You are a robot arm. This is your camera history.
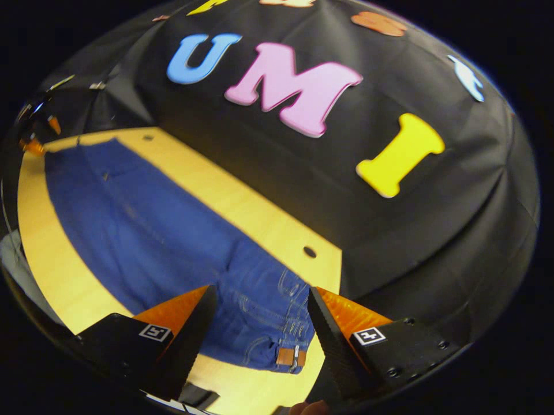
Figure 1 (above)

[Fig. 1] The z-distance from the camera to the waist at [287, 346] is 256 mm.
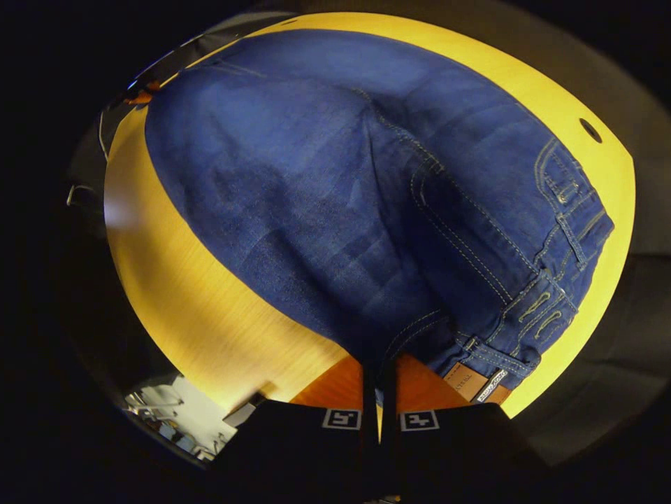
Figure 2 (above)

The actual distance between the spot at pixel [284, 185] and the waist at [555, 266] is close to 216 mm.
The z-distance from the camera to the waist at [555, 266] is 112 mm.
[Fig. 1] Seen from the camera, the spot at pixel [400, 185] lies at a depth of 482 mm.
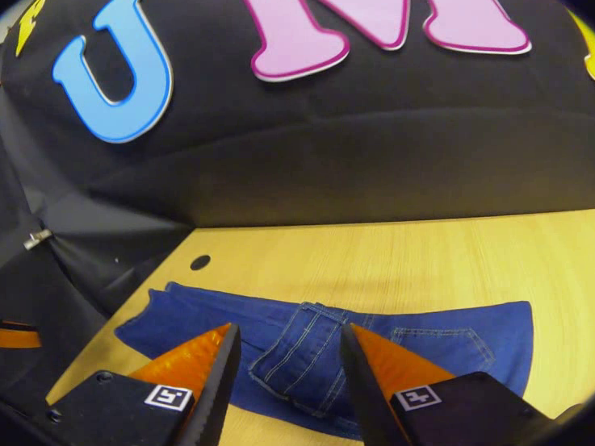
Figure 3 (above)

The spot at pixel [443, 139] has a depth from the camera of 291 mm.
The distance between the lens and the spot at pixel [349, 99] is 286 mm.
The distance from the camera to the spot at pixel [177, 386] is 76 mm.
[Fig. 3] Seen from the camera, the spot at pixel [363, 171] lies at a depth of 371 mm.
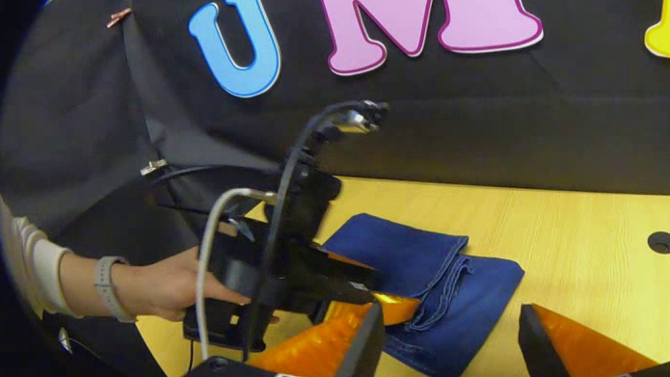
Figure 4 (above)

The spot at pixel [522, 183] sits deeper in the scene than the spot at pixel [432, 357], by 168 mm.
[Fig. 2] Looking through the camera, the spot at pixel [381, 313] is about 129 mm away.
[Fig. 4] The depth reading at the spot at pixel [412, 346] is 341 mm.
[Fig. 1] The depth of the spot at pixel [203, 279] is 300 mm.
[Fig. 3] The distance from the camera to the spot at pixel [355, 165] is 367 mm.
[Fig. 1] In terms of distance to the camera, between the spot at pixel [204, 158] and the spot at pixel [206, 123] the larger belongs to the spot at pixel [204, 158].
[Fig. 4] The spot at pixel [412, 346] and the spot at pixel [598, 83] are 478 mm apart.
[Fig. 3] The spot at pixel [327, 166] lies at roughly 381 mm from the camera.
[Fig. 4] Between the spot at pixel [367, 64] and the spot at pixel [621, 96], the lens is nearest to the spot at pixel [621, 96].
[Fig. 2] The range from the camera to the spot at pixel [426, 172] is 138 mm.
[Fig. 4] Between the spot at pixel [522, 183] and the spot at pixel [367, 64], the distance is 376 mm.
